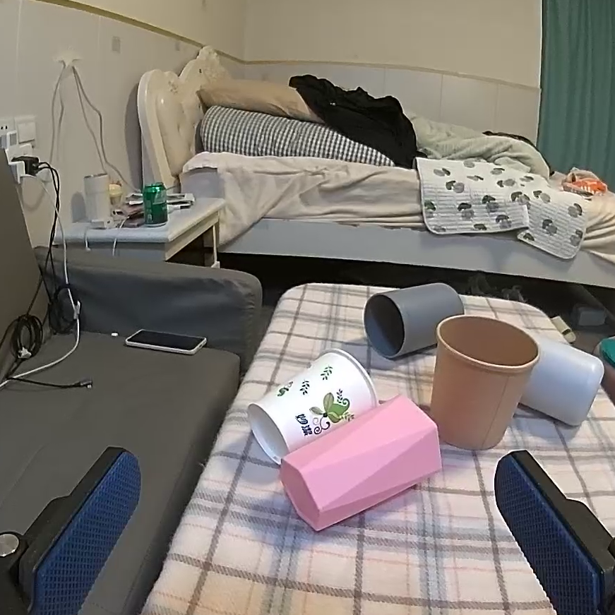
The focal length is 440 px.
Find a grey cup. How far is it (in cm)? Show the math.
Pixel: (400, 319)
Endpoints: (366, 330), (463, 309)
Size in the image = √((463 - 366)² + (330 - 309)²) = 99 px
True size ≈ 11.5 cm
Distance from the camera = focal length × true size / size in the image = 440 × 11.5 / 99 = 51.1 cm
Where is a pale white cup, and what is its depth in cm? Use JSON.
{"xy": [322, 399], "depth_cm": 31.2}
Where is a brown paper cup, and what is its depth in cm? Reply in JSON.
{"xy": [491, 373], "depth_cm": 30.1}
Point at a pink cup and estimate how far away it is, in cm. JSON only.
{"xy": [365, 462], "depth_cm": 25.9}
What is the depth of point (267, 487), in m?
0.301
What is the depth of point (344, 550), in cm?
25.3
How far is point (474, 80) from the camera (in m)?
2.493
